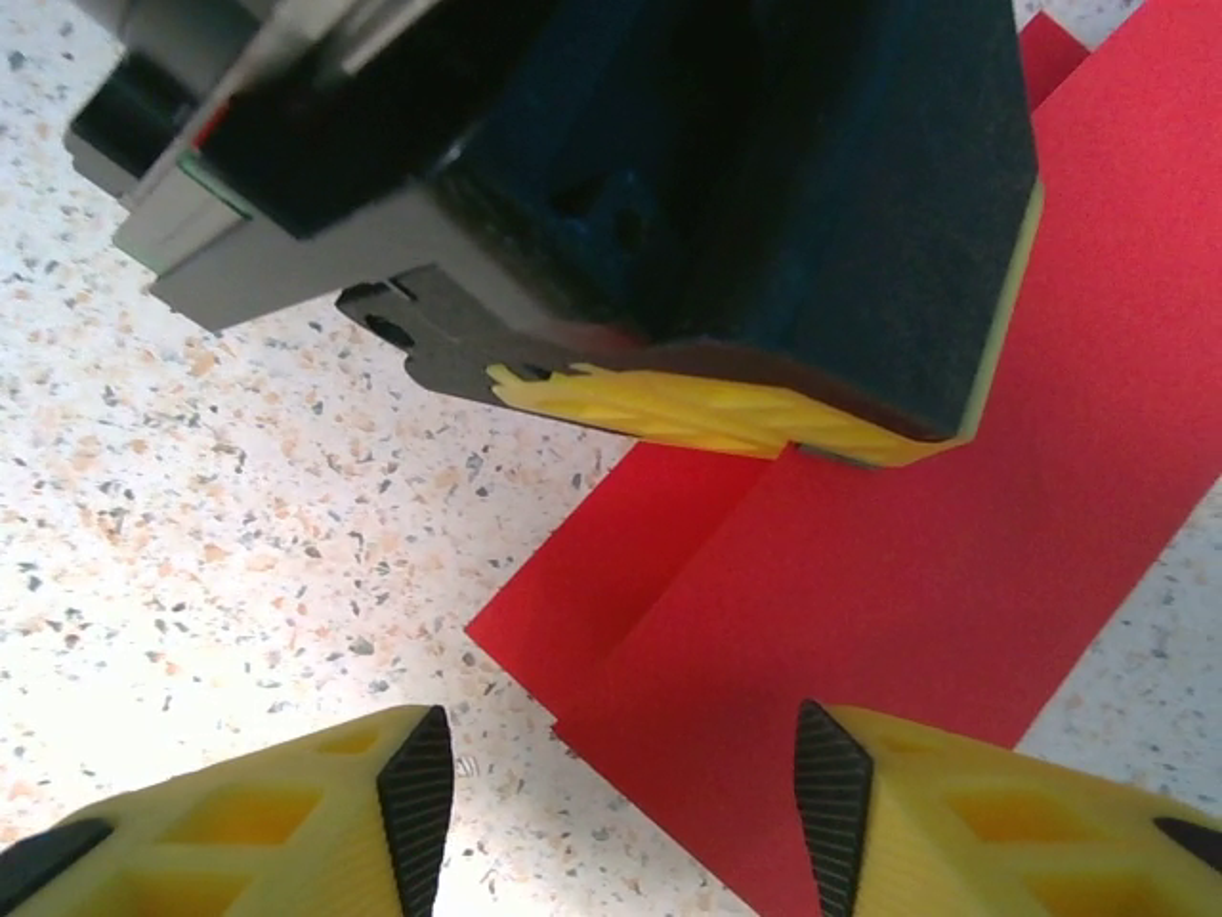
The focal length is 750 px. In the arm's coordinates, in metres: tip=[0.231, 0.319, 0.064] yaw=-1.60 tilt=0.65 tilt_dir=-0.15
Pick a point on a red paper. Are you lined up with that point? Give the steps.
Red paper: at (1054, 52)
Where the gripper would land if lowered straight down: (599, 697)
Offset right in the image: about 0.106 m
Offset up in the image: about 0.143 m
Image right, in the arm's axes = (cos(yaw), sin(yaw)) = (cos(-1.60), sin(-1.60)) = (-0.029, -1.000)
Image up, in the arm's axes = (-sin(yaw), cos(yaw)) = (1.000, -0.029)
Move = offset right * image right + offset up * image up = 0.106 * (-0.029, -1.000) + 0.143 * (1.000, -0.029) = (0.140, -0.110) m
New position = tip + move = (0.231, 0.319) + (0.140, -0.110) = (0.371, 0.209) m
Distance to move = sqrt(0.140^2 + (-0.110)^2) = 0.178 m
Lined up (within 0.02 m)? 0.178 >= 0.02, so no
